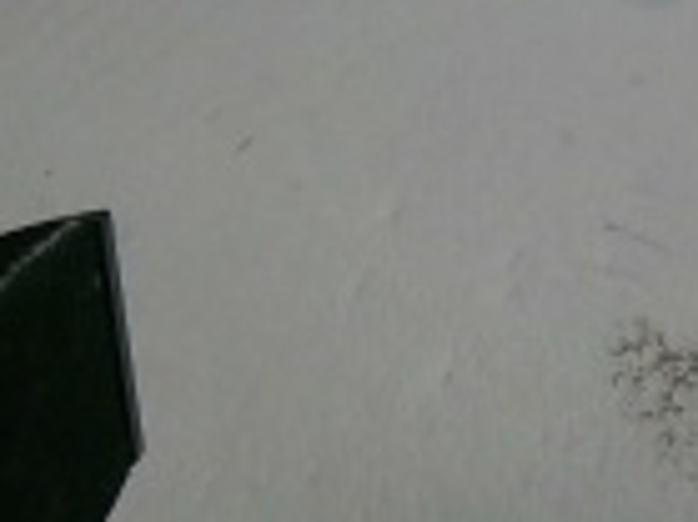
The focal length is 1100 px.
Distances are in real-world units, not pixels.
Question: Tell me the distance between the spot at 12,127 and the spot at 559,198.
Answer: 132 mm

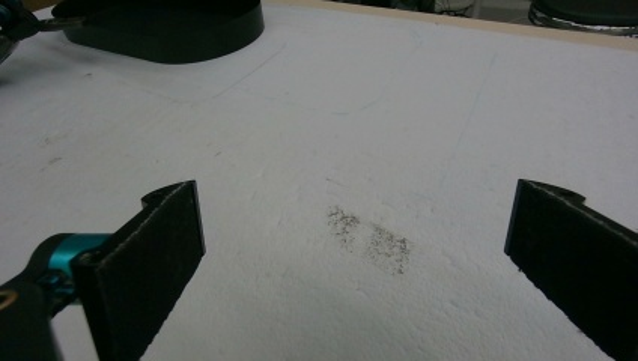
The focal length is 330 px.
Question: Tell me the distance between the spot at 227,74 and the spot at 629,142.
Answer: 318 mm

